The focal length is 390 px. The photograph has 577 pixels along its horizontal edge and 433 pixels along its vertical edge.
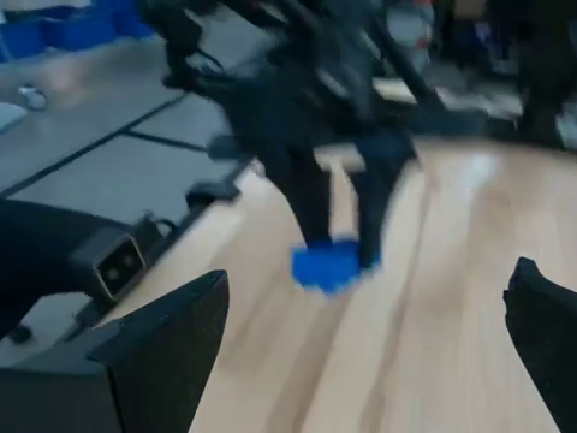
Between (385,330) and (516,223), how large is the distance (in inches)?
8.30

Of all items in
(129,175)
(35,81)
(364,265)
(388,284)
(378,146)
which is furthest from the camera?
(35,81)

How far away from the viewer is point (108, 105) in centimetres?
286.3

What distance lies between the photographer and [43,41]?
2974 mm

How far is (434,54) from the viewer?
324.1 cm

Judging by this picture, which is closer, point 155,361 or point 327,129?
point 155,361

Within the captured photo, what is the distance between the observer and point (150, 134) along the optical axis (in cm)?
248.0

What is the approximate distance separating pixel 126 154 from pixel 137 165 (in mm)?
158

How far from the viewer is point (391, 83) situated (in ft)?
2.277

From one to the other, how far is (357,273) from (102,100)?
316.2 centimetres

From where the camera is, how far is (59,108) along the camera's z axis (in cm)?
283.2

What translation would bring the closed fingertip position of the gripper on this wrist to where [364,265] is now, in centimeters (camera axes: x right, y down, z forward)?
(2.7, 1.1, 13.1)

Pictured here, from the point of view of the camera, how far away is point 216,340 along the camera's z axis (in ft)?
0.328

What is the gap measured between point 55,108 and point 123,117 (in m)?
0.532

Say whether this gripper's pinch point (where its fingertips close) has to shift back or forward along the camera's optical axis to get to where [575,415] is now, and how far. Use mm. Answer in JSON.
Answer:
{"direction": "back", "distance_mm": 34}

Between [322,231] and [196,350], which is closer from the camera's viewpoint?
[196,350]

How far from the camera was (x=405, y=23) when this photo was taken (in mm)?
2605

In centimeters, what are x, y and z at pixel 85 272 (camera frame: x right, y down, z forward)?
(-15.1, 4.2, 30.7)

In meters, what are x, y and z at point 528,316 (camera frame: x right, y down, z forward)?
(0.058, 0.024, 0.088)

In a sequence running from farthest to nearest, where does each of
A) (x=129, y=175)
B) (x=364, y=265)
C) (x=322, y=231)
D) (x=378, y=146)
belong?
(x=129, y=175)
(x=322, y=231)
(x=364, y=265)
(x=378, y=146)

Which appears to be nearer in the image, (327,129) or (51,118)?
(327,129)

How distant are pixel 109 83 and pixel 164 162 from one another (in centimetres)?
147.5

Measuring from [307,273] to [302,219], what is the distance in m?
0.040

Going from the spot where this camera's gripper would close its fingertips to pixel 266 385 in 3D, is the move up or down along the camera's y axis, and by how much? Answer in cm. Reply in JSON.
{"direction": "down", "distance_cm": 9.8}

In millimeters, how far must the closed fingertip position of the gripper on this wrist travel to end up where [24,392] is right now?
79

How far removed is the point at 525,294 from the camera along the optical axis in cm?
8.8

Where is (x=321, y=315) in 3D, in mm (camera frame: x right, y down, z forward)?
(28, 81, 316)
